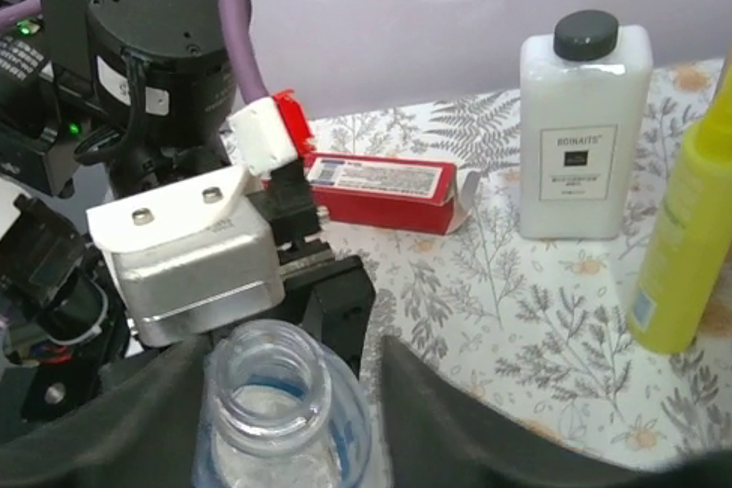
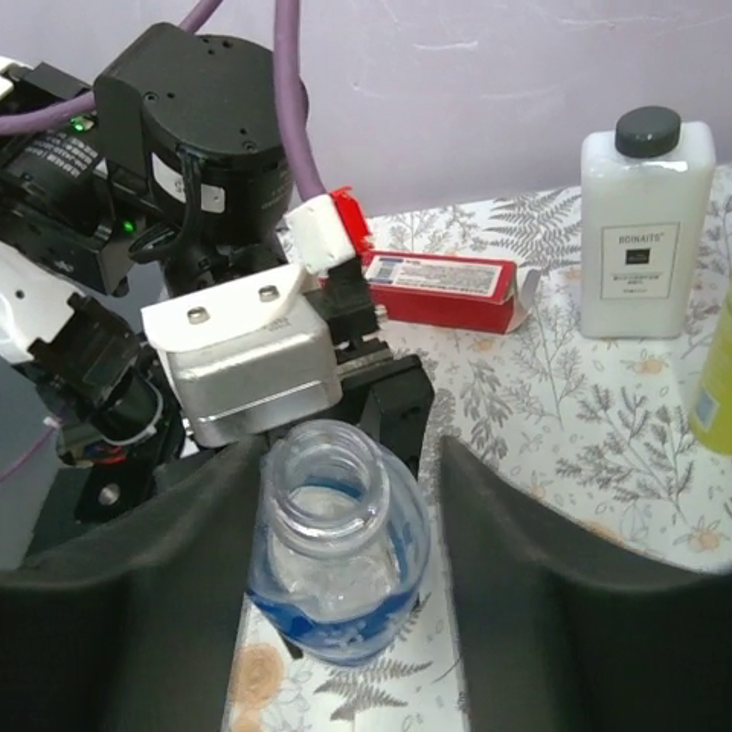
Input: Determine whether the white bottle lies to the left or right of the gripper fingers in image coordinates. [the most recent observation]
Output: right
